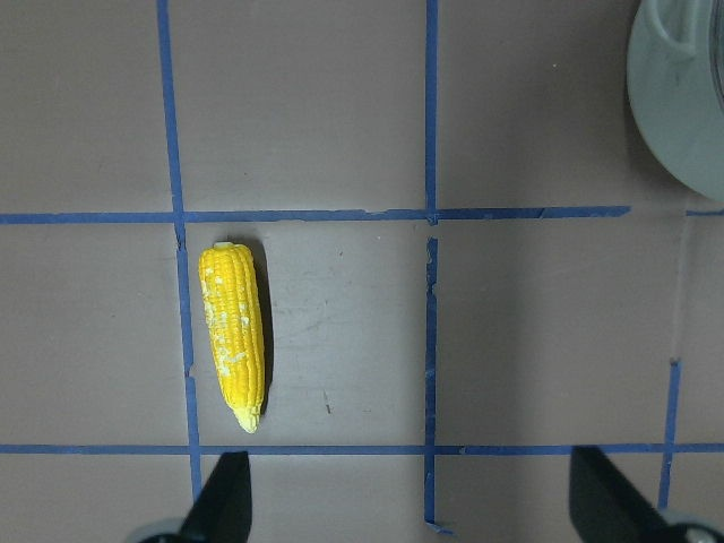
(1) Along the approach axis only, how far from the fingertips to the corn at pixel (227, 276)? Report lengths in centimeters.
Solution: 30.1
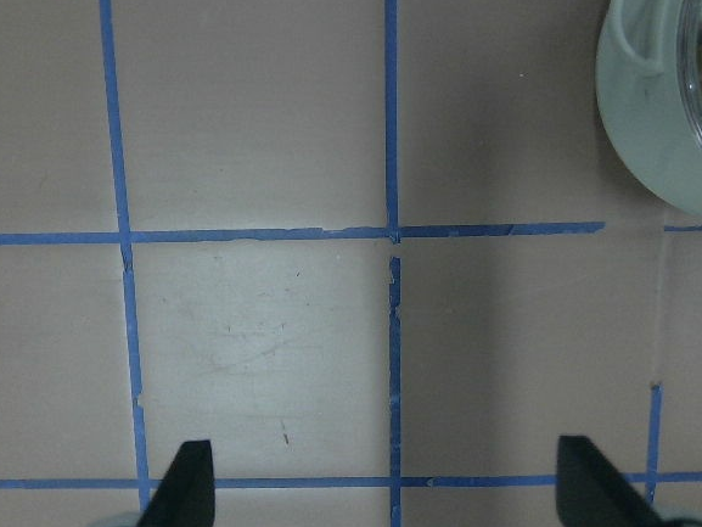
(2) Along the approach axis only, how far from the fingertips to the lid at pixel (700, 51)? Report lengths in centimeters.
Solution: 22.7
